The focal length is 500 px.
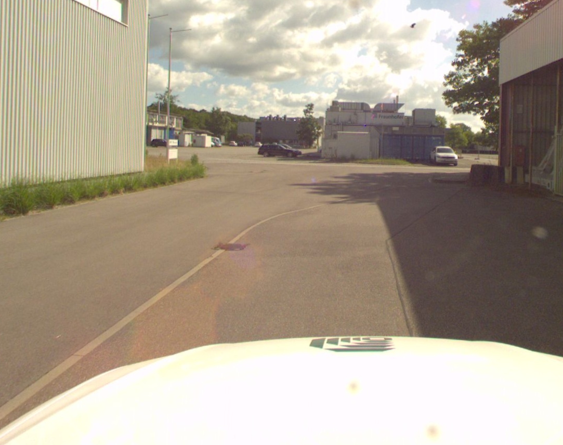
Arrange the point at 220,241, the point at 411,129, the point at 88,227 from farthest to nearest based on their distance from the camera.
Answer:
1. the point at 411,129
2. the point at 88,227
3. the point at 220,241

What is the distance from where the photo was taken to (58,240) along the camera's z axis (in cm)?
833

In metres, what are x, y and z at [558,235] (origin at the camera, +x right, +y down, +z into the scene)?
(4.72, 0.22, 8.16)

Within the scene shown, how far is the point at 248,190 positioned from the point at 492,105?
19919 millimetres

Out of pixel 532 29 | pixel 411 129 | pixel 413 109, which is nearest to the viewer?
pixel 532 29

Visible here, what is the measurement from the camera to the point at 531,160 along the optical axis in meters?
18.6

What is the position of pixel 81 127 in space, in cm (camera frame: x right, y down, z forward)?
(-622, -305, 1664)

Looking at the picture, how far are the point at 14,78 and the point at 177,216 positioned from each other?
630cm

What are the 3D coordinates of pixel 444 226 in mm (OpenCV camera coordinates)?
(3067, 66, 9242)

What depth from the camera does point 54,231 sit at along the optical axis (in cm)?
900

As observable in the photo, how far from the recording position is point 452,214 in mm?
10712

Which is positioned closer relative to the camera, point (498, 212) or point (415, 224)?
point (415, 224)

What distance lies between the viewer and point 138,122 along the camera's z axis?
20452 millimetres

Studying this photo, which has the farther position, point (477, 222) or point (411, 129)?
point (411, 129)

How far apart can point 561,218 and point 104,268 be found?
868 centimetres

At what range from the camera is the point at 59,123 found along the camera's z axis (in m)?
15.5

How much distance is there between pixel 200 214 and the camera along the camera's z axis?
11.2 m

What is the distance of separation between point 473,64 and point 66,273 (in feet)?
93.9

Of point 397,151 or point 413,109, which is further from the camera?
point 413,109

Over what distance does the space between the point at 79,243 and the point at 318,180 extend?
13903 millimetres

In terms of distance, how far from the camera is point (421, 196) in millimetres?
14986

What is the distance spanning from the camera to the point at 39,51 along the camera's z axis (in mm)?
14193

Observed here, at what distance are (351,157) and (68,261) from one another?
1597 inches
